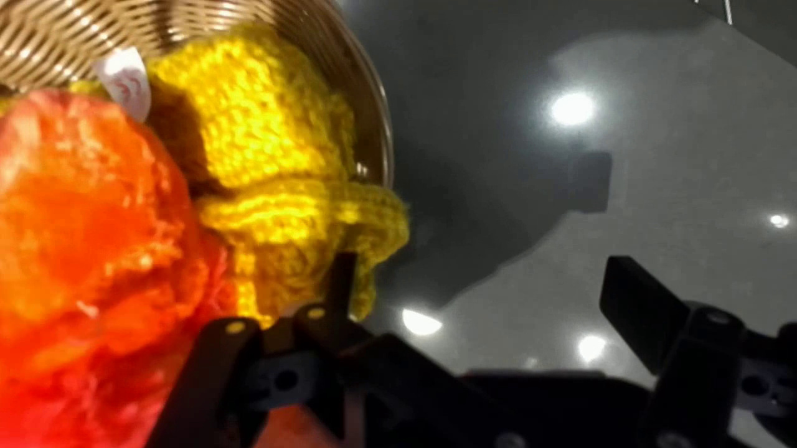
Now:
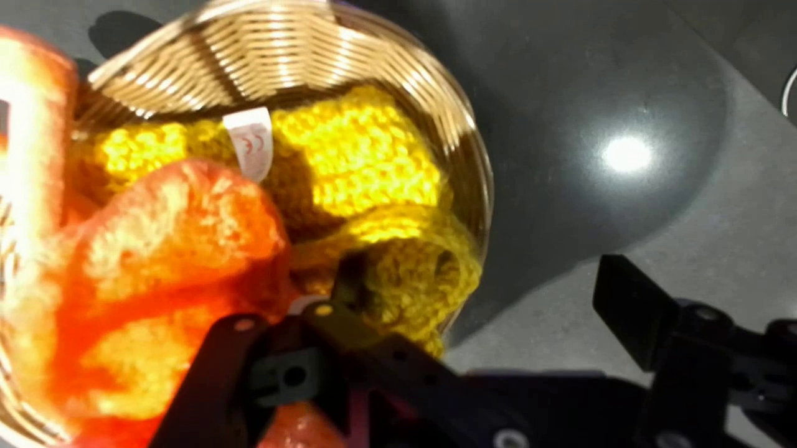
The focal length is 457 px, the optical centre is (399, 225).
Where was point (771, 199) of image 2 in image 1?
[665, 61]
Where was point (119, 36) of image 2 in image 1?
out of view
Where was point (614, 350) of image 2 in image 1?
[558, 244]
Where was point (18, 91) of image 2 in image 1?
out of view
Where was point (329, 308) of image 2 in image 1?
on the gripper
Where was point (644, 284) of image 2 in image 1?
on the gripper
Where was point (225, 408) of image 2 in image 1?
on the gripper
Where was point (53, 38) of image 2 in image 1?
out of view
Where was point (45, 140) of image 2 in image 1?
out of view
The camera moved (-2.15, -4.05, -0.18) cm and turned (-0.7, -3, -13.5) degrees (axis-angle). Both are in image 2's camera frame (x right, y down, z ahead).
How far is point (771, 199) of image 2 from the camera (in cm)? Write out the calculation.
In image 1: (665, 61)
Lens distortion: small
Without the rotation = (665, 61) rotated by (0.7, 3, 13.5) degrees = (732, 121)
Parallax in y = 121 − 199 = -78 px
Pixels from centre = 121 − 225 = -104 px
Depth = (focal length × move down − pixels from centre × move ahead) ÷ parallax = (457 × (-4.05) − (-104) × (-0.18)) ÷ (-78) = (-1850.85 − 18.72) ÷ (-78) = -1869.57 ÷ (-78) = 24.0 cm
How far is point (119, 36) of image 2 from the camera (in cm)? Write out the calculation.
In image 1: out of view, so can't triangulate
Estimated depth ≈ 20.8 cm
